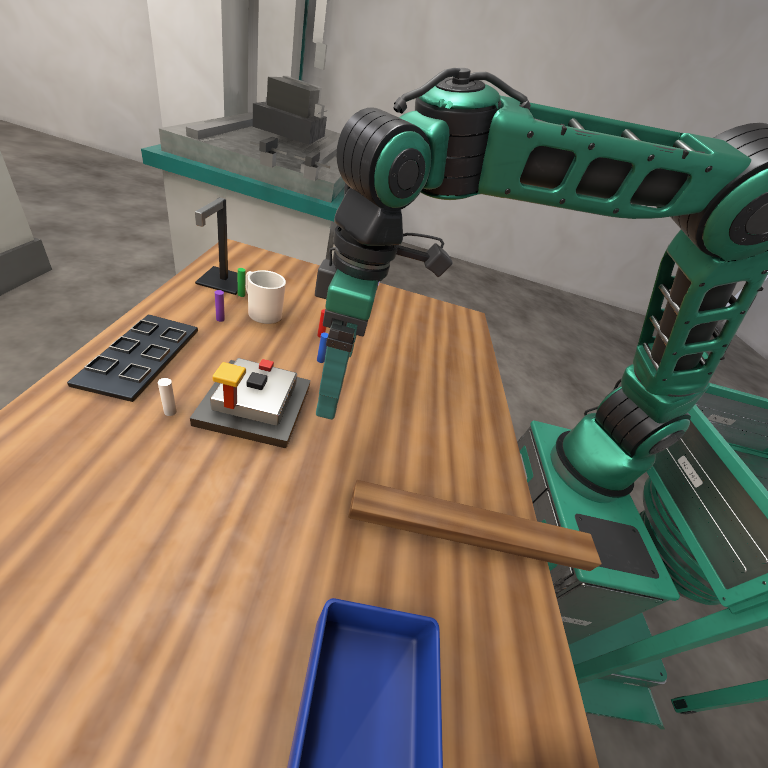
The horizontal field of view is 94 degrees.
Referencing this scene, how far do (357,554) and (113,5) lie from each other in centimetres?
470.0

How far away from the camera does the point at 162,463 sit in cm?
52.0

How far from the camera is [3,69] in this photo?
10.774 feet

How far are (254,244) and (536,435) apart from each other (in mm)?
1996

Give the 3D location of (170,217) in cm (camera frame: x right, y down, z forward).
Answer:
(-127.0, -99.1, 212.1)

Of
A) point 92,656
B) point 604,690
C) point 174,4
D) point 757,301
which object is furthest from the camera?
point 757,301

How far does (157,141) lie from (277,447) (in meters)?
4.403

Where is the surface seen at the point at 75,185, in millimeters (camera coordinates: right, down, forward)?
(-2537, -1632, 2932)

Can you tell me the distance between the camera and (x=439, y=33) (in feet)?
9.432

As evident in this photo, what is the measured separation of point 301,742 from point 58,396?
1.904ft

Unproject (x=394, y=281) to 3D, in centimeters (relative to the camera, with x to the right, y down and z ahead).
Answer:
(9.3, -90.9, 316.0)

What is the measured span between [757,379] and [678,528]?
442.3 cm

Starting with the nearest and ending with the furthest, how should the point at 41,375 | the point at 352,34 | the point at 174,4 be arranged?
the point at 41,375
the point at 174,4
the point at 352,34

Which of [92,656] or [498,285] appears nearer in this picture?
[92,656]

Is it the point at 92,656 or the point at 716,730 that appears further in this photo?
the point at 716,730

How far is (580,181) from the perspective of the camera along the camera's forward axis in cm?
36.5

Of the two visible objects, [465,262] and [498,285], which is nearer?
[498,285]

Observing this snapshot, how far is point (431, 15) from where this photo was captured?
9.232ft

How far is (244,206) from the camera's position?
2043 mm

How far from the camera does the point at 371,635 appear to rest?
42.7 centimetres

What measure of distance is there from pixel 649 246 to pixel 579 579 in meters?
4.350

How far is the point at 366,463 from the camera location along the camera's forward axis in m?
0.613

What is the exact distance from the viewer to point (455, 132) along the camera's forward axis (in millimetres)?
326
